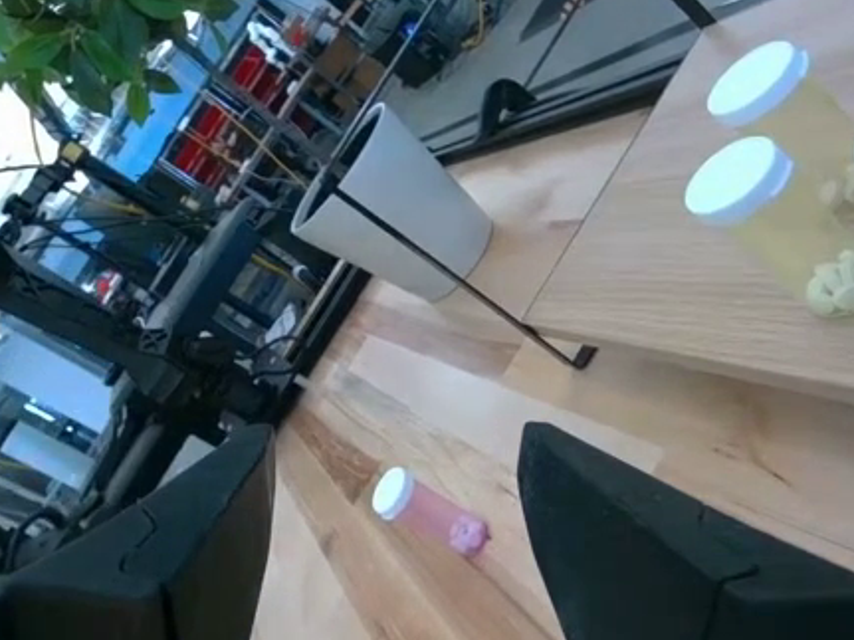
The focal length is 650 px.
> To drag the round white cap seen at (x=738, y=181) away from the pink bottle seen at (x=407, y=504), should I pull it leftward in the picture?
no
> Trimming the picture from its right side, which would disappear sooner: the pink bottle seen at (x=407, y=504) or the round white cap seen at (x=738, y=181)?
the round white cap
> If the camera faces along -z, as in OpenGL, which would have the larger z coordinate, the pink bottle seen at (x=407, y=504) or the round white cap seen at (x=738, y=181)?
the round white cap
